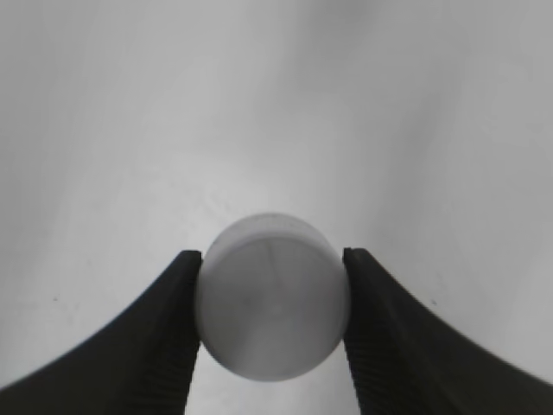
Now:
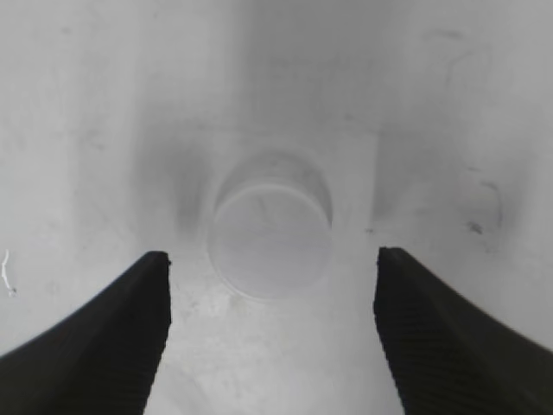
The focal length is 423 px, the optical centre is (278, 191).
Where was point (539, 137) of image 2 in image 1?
[467, 270]
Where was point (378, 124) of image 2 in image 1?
[400, 247]
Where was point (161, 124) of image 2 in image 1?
[307, 224]
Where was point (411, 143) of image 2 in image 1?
[412, 259]
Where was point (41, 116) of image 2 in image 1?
[257, 208]
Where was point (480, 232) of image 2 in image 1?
[434, 304]
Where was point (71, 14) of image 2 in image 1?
[285, 173]
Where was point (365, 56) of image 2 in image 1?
[402, 219]
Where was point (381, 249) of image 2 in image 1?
on the gripper
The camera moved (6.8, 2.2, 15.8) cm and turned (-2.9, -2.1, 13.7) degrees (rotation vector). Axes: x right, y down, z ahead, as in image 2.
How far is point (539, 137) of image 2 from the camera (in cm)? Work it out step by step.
Match in image 1: (467, 270)
Lens distortion: small
With the camera's turn undone = (467, 270) rotated by (2.9, 2.1, -13.7) degrees = (496, 200)
Shift in y = 200 - 137 = 63 px
Pixels from centre = 200 - 191 = 9 px
Depth = (focal length × move down - pixels from centre × move ahead) / shift = (423 × 2.2 - 9 × 15.8) / 63 = (930.6 - 142.2) / 63 = 788.4 / 63 = 12.5 cm
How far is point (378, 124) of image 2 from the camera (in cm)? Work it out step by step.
Match in image 1: (400, 247)
Lens distortion: small
With the camera's turn undone = (400, 247) rotated by (2.9, 2.1, -13.7) degrees = (424, 194)
Shift in y = 194 - 124 = 70 px
Pixels from centre = 194 - 191 = 3 px
Depth = (focal length × move down - pixels from centre × move ahead) / shift = (423 × 2.2 - 3 × 15.8) / 70 = (930.6 - 47.4) / 70 = 883.2 / 70 = 12.6 cm
